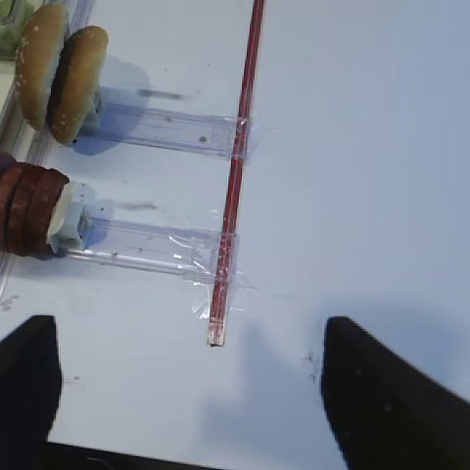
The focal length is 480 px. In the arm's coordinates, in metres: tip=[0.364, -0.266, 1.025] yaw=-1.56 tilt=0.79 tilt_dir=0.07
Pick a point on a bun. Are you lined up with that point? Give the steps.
Bun: pixel (42, 38)
Going straight down, the gripper lands at: (206, 400)
Offset right in the image: about -0.105 m
Offset up in the image: about 0.218 m
Image right, in the arm's axes = (cos(yaw), sin(yaw)) = (cos(-1.56), sin(-1.56)) = (0.011, -1.000)
Image up, in the arm's axes = (-sin(yaw), cos(yaw)) = (1.000, 0.011)
Move = offset right * image right + offset up * image up = -0.105 * (0.011, -1.000) + 0.218 * (1.000, 0.011) = (0.217, 0.107) m
Target = tip + move = (0.364, -0.266) + (0.217, 0.107) = (0.581, -0.159) m
Length of the move = sqrt(0.217^2 + 0.107^2) = 0.242 m
Lined up (within 0.02 m)? 0.242 >= 0.02, so no
